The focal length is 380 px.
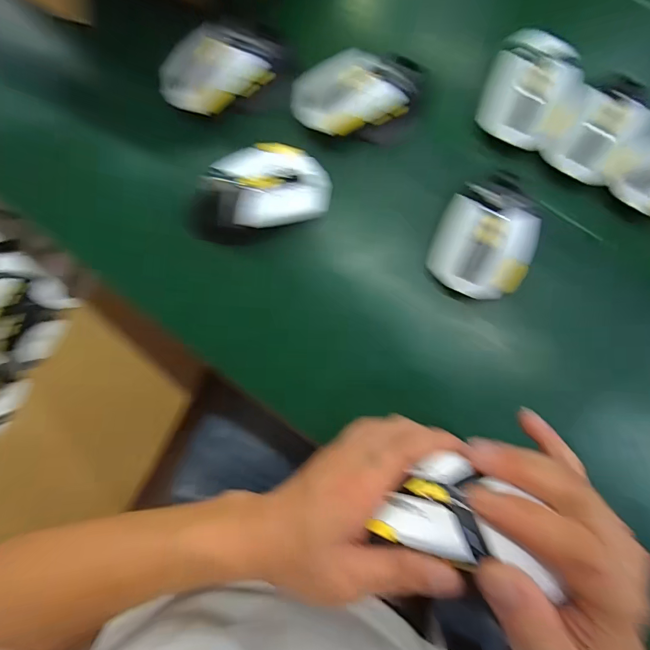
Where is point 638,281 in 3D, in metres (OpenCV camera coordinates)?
(0.319, -0.044, 0.387)

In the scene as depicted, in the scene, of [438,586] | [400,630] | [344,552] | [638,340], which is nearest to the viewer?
[438,586]

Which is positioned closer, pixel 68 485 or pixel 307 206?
pixel 307 206

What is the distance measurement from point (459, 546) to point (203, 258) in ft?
1.315

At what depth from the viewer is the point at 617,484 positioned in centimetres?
41.0

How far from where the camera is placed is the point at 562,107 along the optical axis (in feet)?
1.094

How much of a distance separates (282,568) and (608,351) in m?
0.402

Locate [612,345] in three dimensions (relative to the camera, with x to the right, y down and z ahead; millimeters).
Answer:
(312, 22, 412)

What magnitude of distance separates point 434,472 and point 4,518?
507 millimetres

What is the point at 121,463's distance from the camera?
0.481 m

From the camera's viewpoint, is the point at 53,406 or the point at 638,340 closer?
the point at 638,340

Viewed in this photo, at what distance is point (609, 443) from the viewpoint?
0.417 m

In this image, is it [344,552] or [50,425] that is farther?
[50,425]

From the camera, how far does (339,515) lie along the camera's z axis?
23.6 cm

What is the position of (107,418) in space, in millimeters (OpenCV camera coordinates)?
(-276, 118, 483)

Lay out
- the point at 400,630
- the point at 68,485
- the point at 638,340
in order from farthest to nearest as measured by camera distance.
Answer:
the point at 68,485 > the point at 638,340 > the point at 400,630

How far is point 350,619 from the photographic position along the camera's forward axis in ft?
1.050

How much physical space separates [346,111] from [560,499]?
0.324 m

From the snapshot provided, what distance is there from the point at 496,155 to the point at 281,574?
1.296 feet

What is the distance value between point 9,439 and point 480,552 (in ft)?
1.739

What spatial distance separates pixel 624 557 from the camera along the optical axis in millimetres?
193

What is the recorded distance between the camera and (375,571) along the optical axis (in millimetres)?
223

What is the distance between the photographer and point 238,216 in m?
0.323
